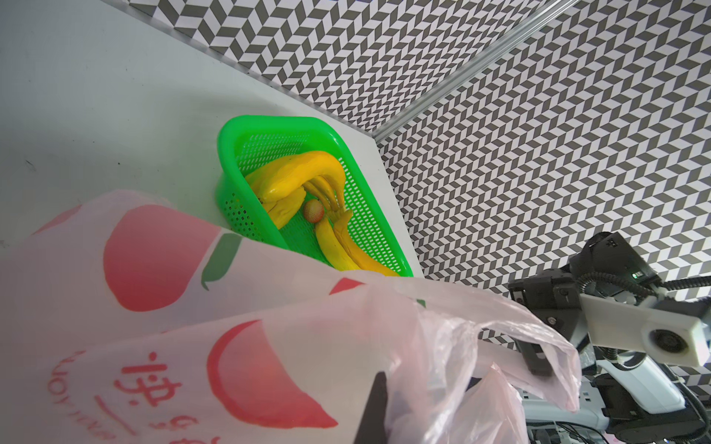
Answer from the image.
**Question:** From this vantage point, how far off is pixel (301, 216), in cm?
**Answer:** Depth: 44.8 centimetres.

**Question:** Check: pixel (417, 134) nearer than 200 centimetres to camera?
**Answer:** yes

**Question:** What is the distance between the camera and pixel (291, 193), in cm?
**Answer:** Its depth is about 35.9 centimetres.

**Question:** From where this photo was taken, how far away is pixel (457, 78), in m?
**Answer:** That's 0.745 metres.

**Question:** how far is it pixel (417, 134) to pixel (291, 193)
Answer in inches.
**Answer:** 23.9 inches

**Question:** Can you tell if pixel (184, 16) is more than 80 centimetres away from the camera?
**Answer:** no

